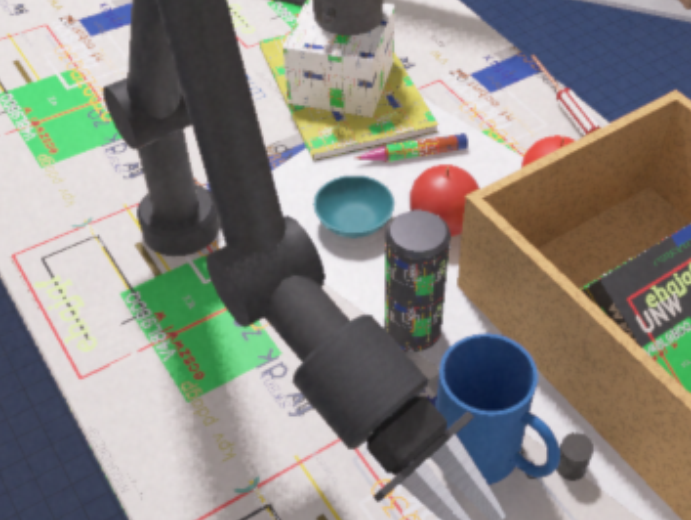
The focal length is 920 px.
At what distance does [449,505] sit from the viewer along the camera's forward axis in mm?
591

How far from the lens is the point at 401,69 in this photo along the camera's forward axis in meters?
1.08

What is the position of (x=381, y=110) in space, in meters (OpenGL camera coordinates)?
(0.041, 0.167, -1.031)

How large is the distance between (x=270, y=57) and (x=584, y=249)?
44.3 centimetres

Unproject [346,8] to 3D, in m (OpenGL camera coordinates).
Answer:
(0.002, 0.262, -0.970)

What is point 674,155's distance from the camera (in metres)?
0.90

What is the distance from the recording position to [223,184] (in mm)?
615

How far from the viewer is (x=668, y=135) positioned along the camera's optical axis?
89.6 centimetres

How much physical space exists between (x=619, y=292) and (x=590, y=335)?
4.1 cm

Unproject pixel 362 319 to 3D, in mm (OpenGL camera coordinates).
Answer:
(11, -40, -616)

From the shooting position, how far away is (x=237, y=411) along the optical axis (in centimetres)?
78.9

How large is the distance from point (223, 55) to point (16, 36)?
65.5cm

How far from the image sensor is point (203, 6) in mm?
585

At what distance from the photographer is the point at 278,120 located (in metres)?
1.04

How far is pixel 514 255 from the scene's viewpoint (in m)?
0.76
